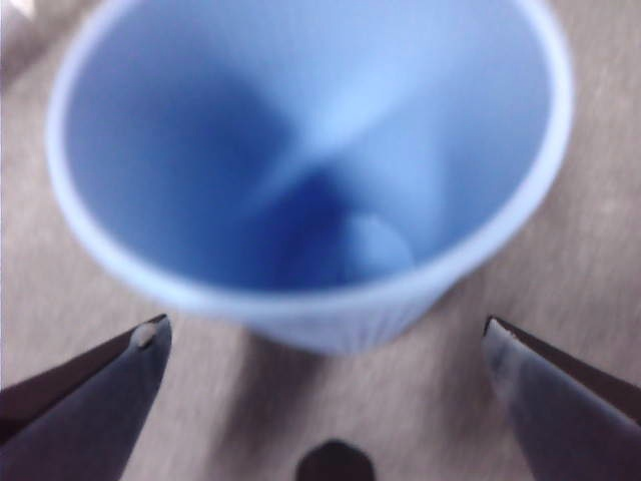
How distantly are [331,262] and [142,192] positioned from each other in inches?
3.54

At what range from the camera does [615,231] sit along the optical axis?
16.7cm

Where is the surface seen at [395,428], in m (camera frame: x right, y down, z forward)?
(0.022, 0.062, 0.147)

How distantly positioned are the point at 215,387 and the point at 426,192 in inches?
3.85

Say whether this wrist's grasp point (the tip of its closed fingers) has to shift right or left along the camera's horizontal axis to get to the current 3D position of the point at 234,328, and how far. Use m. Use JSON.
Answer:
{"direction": "left", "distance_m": 0.034}

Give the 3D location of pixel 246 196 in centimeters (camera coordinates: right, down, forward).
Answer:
(-2.4, -1.3, 13.5)

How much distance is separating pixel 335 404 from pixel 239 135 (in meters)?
0.093

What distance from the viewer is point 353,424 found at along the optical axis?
0.149 metres

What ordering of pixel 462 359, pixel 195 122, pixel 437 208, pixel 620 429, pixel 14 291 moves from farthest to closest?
1. pixel 14 291
2. pixel 462 359
3. pixel 437 208
4. pixel 195 122
5. pixel 620 429

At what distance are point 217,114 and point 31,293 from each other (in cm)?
12.5

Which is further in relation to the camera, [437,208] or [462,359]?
[462,359]

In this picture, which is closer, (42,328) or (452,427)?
(452,427)

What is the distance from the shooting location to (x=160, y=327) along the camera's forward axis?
120 mm

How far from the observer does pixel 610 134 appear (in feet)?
0.604

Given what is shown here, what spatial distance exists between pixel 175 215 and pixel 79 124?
0.092 ft

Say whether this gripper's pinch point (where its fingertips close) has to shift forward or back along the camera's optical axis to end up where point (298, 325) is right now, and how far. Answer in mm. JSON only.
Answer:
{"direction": "back", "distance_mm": 61}

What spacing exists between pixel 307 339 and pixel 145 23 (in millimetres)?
73

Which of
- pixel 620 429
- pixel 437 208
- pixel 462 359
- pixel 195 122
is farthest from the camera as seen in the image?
pixel 462 359

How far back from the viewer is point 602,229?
16.8 centimetres

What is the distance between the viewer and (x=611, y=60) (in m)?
0.200

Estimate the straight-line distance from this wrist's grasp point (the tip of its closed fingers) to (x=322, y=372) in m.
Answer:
0.031

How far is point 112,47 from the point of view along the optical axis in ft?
0.275

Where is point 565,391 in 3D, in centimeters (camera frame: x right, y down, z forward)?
(5.0, 3.2, 9.6)

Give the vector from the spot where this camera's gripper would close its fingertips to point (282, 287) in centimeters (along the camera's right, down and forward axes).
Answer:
(-1.7, -0.8, 3.2)

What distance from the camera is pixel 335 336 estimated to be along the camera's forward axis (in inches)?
3.94

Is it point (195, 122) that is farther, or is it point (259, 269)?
point (259, 269)

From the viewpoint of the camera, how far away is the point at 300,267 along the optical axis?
0.555 feet
